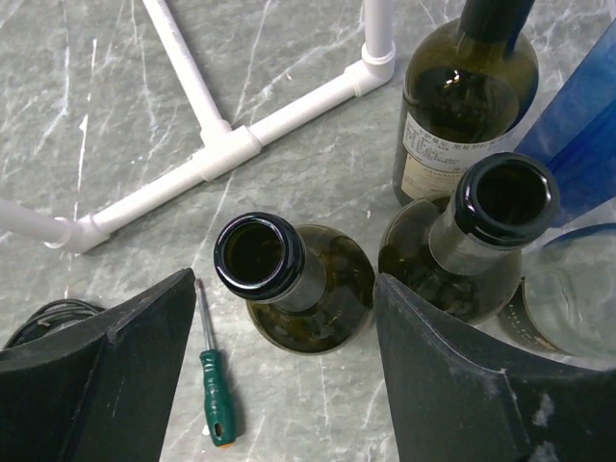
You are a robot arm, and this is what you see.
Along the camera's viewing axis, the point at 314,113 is 44 cm out.
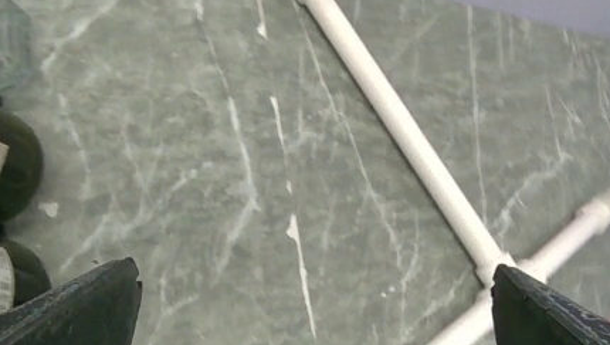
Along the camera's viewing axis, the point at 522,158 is 65 cm out.
